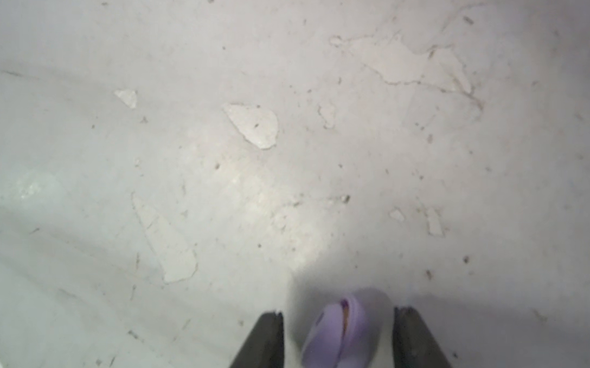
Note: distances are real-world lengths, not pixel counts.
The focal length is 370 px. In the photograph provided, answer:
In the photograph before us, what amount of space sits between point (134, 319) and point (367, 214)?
83 mm

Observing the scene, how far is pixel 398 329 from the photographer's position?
0.301 feet

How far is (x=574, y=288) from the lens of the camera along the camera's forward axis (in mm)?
87

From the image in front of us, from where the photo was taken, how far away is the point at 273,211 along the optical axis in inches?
4.37

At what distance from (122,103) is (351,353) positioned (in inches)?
3.92

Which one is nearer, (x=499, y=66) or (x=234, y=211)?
(x=499, y=66)

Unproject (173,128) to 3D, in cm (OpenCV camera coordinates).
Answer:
(-3.8, -1.7, 11.9)

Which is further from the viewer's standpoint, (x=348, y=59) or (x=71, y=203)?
(x=71, y=203)

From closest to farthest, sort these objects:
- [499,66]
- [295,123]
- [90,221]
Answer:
[499,66], [295,123], [90,221]

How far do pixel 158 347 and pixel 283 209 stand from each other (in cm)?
6.0

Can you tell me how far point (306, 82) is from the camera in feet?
0.337

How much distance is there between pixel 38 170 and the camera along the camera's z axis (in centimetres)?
13.9

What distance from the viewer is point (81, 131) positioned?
131mm

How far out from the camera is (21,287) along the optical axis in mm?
146

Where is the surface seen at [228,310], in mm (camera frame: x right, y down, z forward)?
(-19, 34, 120)

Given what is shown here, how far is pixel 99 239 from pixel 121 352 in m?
0.035

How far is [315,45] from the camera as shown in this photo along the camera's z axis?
10.0 cm

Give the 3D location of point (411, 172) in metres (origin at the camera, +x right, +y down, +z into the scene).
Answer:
(0.032, -0.003, 0.096)

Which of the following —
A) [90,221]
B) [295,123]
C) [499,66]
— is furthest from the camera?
[90,221]

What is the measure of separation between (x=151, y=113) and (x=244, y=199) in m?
0.041

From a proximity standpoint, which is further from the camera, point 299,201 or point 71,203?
point 71,203

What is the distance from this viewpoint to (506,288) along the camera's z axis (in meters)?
0.092

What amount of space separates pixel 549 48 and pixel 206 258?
0.363ft
